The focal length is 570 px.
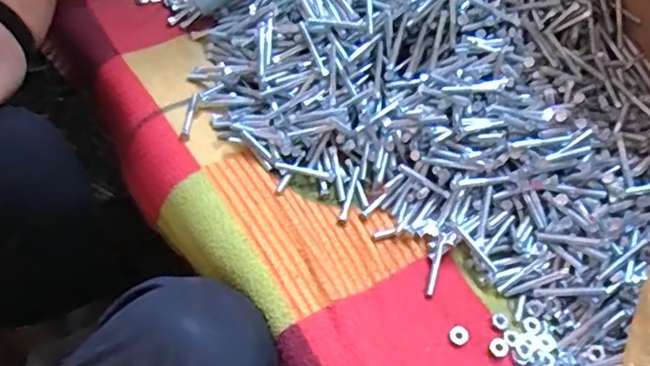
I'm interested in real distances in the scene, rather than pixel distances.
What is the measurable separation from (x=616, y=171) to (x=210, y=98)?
0.389 m

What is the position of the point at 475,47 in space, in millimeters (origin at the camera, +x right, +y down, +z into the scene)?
(146, -131, 551)

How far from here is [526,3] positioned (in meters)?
0.557

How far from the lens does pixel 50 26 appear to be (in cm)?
59.5

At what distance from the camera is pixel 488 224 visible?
51.3cm

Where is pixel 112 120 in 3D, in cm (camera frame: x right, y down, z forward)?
(-22.0, -6.5, 59.1)

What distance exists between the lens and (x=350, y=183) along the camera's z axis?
0.540 meters

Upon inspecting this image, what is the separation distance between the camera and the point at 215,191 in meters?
0.526

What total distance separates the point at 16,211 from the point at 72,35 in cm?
18.9

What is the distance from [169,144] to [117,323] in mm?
199

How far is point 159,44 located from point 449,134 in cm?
34.0

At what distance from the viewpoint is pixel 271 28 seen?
57.3 cm

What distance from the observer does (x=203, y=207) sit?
517 millimetres

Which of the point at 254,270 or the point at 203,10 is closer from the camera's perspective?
the point at 254,270

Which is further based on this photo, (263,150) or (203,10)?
(203,10)

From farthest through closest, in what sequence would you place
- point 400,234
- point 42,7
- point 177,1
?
point 177,1 → point 42,7 → point 400,234

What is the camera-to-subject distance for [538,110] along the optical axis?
53.5 centimetres

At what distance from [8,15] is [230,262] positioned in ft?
1.013

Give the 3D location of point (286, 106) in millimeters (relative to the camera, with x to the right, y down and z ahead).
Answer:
(-38, -75, 555)

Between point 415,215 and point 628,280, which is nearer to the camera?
point 628,280

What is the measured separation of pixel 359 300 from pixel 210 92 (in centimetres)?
26.4

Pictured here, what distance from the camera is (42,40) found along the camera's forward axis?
1.906 feet

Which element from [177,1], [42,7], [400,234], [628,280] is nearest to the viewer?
[628,280]
